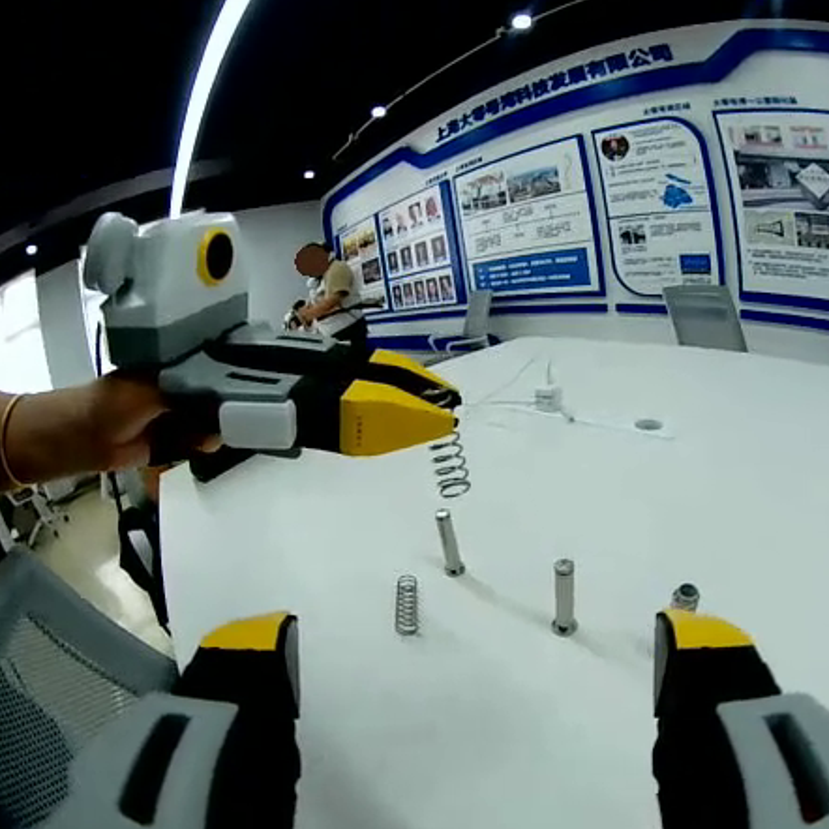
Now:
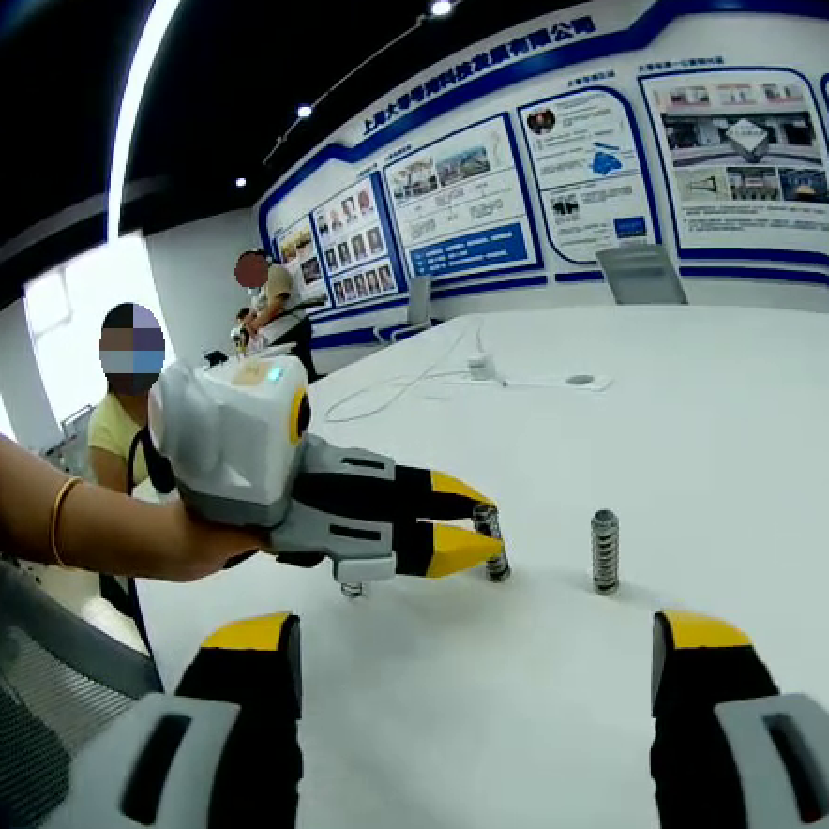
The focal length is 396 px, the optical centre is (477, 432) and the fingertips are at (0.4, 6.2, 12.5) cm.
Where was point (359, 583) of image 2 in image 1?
[415, 621]
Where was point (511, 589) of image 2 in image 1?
[574, 643]
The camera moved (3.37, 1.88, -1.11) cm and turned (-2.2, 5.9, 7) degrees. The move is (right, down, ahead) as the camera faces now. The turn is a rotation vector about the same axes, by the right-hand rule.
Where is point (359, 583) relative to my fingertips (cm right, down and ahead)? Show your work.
Same point in image 1: (415, 621)
Lens distortion: too large to triangulate
Depth: about 26.9 cm
Right of the camera: about -8.8 cm
Down from the camera: about 11.2 cm
From the fingertips = (right, down, depth) - fingertips = (-8.8, 11.2, 26.9) - (0.4, 6.2, 12.5) = (-9.2, 5.0, 14.4) cm
Would the fingertips close on that exact spot? no
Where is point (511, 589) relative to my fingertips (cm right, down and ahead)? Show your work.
Same point in image 1: (574, 643)
Lens distortion: too large to triangulate
Depth: about 24.2 cm
Right of the camera: about 2.2 cm
Down from the camera: about 10.2 cm
From the fingertips = (right, down, depth) - fingertips = (2.2, 10.2, 24.2) - (0.4, 6.2, 12.5) = (1.8, 4.0, 11.7) cm
Would the fingertips close on that exact spot? no
